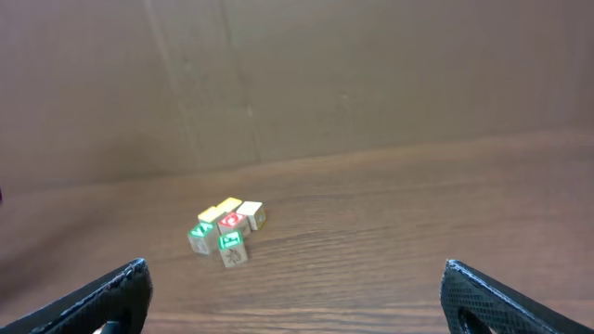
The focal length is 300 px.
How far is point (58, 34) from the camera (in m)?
0.593
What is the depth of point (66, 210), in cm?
62.5
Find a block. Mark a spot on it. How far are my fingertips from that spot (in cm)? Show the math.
Where the fingertips would meet: pixel (293, 276), depth ≈ 9.5 cm
Block: pixel (232, 246), depth ≈ 36.7 cm
Ahead = object depth - fingertip depth = 36.7 - 9.5 = 27.2 cm
Right of the fingertips ≈ -7.5 cm
Down from the fingertips ≈ 6.4 cm
Straight-line distance = √(ahead² + right² + down²) = √(27.2² + (-7.5)² + 6.4²) = 28.9 cm
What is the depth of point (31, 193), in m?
0.752
